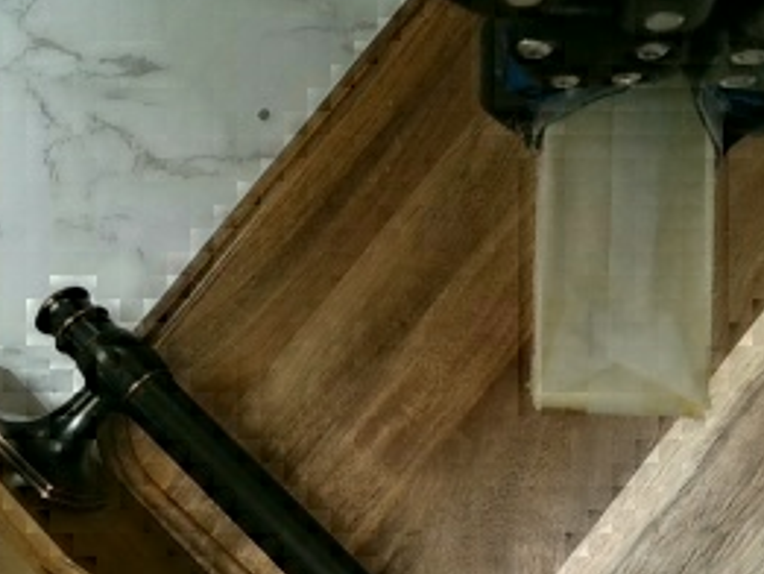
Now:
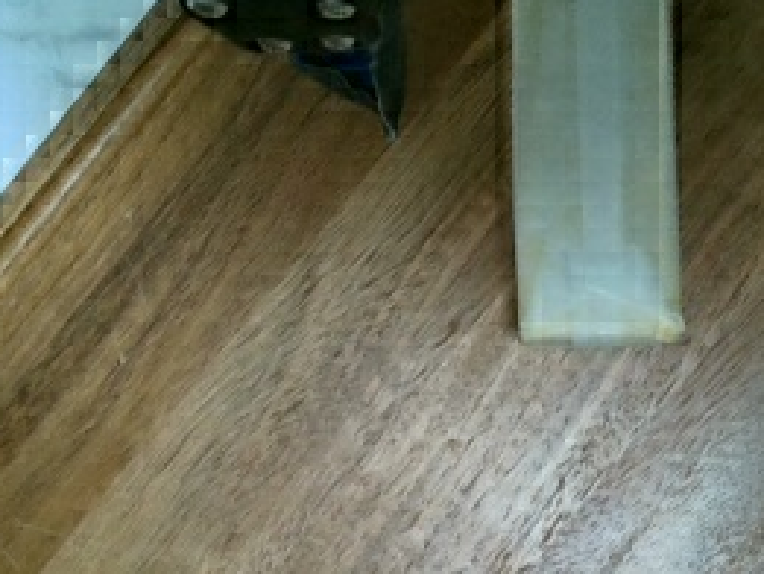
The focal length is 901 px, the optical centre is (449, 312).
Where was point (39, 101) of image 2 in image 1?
[336, 59]
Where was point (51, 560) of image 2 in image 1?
[352, 266]
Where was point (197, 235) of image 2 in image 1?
[424, 110]
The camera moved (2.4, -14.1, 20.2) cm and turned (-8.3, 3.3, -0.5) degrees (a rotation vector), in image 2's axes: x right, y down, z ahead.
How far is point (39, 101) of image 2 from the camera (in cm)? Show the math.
Same point in image 1: (336, 59)
Lens distortion: small
With the camera's turn undone = (336, 59) rotated by (8.3, -3.3, 0.5) degrees = (278, -93)
Parallax in x = 278 − 39 = 239 px
Pixels from centre = 278 − 449 = -171 px
Depth = (focal length × move right − pixels from centre × move ahead) ÷ parallax = (901 × 2.4 − (-171) × 20.2) ÷ 239 = (2162.4 − (-3454.2)) ÷ 239 = 5616.6 ÷ 239 = 23.5 cm
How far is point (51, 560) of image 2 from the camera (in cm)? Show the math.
Same point in image 1: (352, 266)
Lens distortion: small
With the camera's turn undone = (352, 266) rotated by (8.3, -3.3, 0.5) degrees = (298, 131)
Parallax in y = 131 − 560 = -429 px
Pixels from centre = 131 − 312 = -181 px
Depth = (focal length × move down − pixels from centre × move ahead) ÷ parallax = (901 × (-14.1) − (-181) × 20.2) ÷ (-429) = (-12704.1 − (-3656.2)) ÷ (-429) = -9047.9 ÷ (-429) = 21.1 cm
